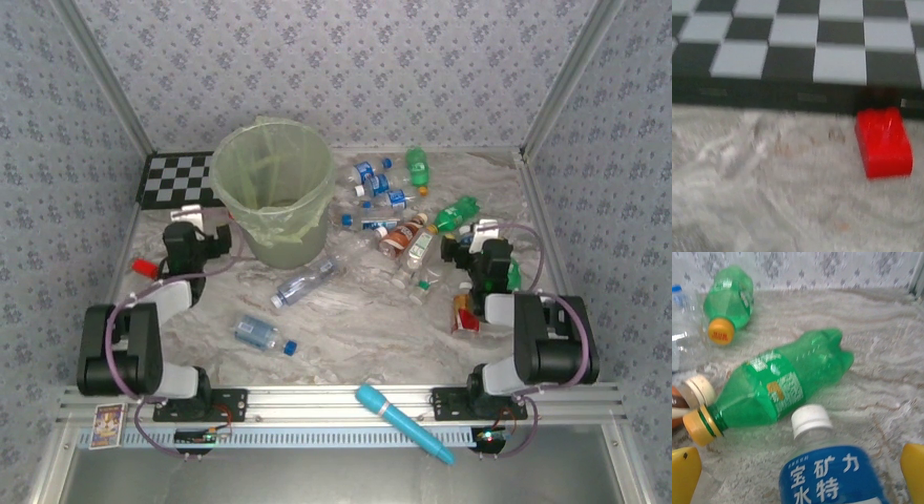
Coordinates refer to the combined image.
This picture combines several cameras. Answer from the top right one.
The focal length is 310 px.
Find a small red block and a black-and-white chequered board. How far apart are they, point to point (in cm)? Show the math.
Small red block: at (885, 142), depth ≈ 22.2 cm
Black-and-white chequered board: at (784, 28), depth ≈ 27.0 cm
Difference across the image ≈ 12.2 cm
Depth difference = 27.0 - 22.2 = 4.8 cm
Straight-line distance = sqrt(difference across the image^2 + depth difference^2) = sqrt(12.2^2 + 4.8^2) = 13.1 cm
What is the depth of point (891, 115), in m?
0.233
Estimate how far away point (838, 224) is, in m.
0.205
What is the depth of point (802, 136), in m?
0.250
